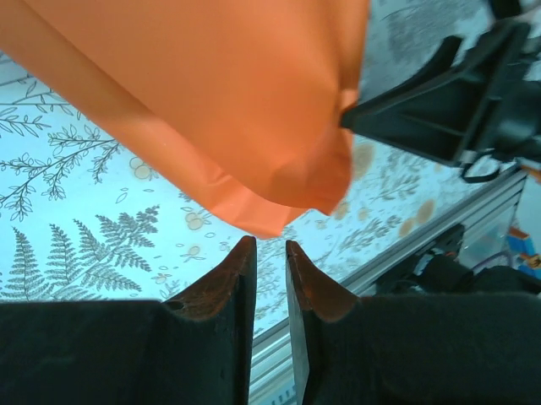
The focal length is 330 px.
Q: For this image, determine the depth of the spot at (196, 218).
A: 25.6 cm
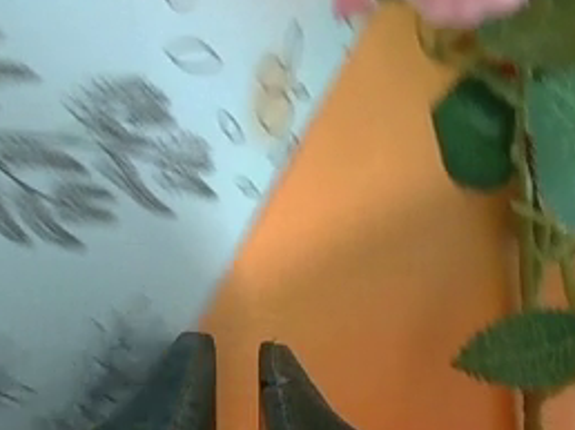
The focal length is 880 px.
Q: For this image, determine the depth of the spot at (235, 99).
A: 15.0 cm
